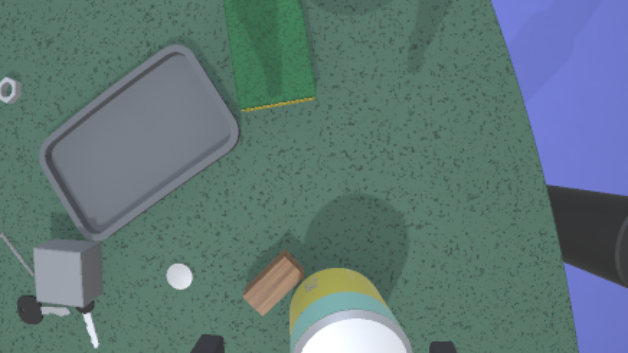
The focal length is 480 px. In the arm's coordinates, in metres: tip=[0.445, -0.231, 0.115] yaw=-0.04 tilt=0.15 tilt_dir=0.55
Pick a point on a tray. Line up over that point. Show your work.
Tray: at (138, 143)
Spot straight below the gripper: (305, 242)
Error right in the picture: about -0.131 m
Error up in the picture: about 0.075 m
Picture right, in the arm's axes = (cos(yaw), sin(yaw)) = (cos(-0.04), sin(-0.04)) = (0.999, -0.040)
Picture up, in the arm's axes = (-sin(yaw), cos(yaw)) = (0.040, 0.999)
Move = error right * picture right + error up * picture up = -0.131 * (0.999, -0.040) + 0.075 * (0.040, 0.999) = (-0.128, 0.080) m
Goal = tip + move = (0.445, -0.231) + (-0.128, 0.080) = (0.317, -0.151) m
Length of the move = sqrt((-0.128)^2 + 0.080^2) = 0.151 m
Lined up before moving (within 0.02 m)? 0.151 >= 0.02, so no
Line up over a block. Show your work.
Block: at (274, 283)
Spot straight below the gripper: (305, 242)
Error right in the picture: about -0.023 m
Error up in the picture: about -0.026 m
Picture right, in the arm's axes = (cos(yaw), sin(yaw)) = (cos(-0.04), sin(-0.04)) = (0.999, -0.040)
Picture up, in the arm's axes = (-sin(yaw), cos(yaw)) = (0.040, 0.999)
Move = error right * picture right + error up * picture up = -0.023 * (0.999, -0.040) + (-0.026) * (0.040, 0.999) = (-0.024, -0.025) m
Goal = tip + move = (0.445, -0.231) + (-0.024, -0.025) = (0.421, -0.256) m
Length of the move = sqrt((-0.024)^2 + (-0.025)^2) = 0.035 m
Lined up before moving (within 0.02 m)? 0.035 >= 0.02, so no
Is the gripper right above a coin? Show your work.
Coin: at (179, 275)
Spot straight below the gripper: (305, 242)
Error right in the picture: about -0.100 m
Error up in the picture: about -0.029 m
Picture right, in the arm's axes = (cos(yaw), sin(yaw)) = (cos(-0.04), sin(-0.04)) = (0.999, -0.040)
Picture up, in the arm's axes = (-sin(yaw), cos(yaw)) = (0.040, 0.999)
Move = error right * picture right + error up * picture up = -0.100 * (0.999, -0.040) + (-0.029) * (0.040, 0.999) = (-0.101, -0.025) m
Goal = tip + move = (0.445, -0.231) + (-0.101, -0.025) = (0.344, -0.256) m
Length of the move = sqrt((-0.101)^2 + (-0.025)^2) = 0.104 m
Lined up (within 0.02 m)? 0.104 >= 0.02, so no
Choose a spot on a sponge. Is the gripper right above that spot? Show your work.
Sponge: at (268, 48)
Spot straight below the gripper: (305, 242)
Error right in the picture: about -0.030 m
Error up in the picture: about 0.144 m
Picture right, in the arm's axes = (cos(yaw), sin(yaw)) = (cos(-0.04), sin(-0.04)) = (0.999, -0.040)
Picture up, in the arm's axes = (-sin(yaw), cos(yaw)) = (0.040, 0.999)
Move = error right * picture right + error up * picture up = -0.030 * (0.999, -0.040) + 0.144 * (0.040, 0.999) = (-0.024, 0.145) m
Goal = tip + move = (0.445, -0.231) + (-0.024, 0.145) = (0.421, -0.086) m
Length of the move = sqrt((-0.024)^2 + 0.145^2) = 0.147 m
Lined up (within 0.02 m)? 0.147 >= 0.02, so no
